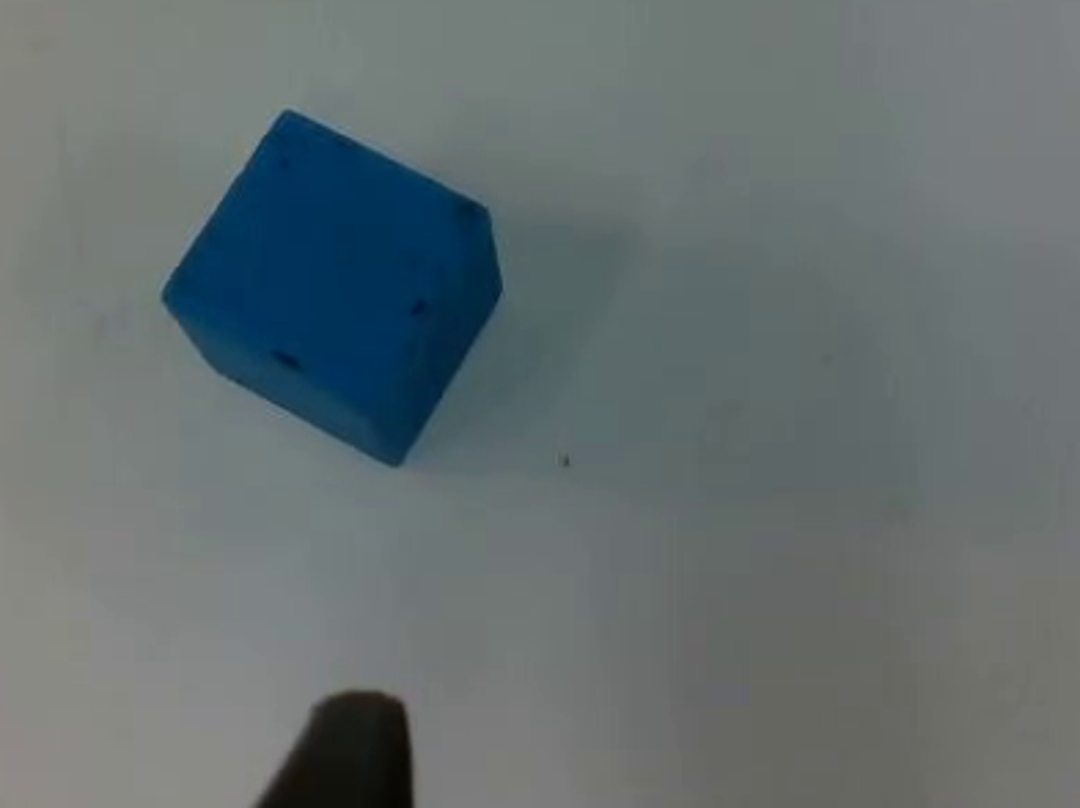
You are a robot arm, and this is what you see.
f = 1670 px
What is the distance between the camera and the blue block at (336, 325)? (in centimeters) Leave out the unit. 33.0
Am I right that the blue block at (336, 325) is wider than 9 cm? No.
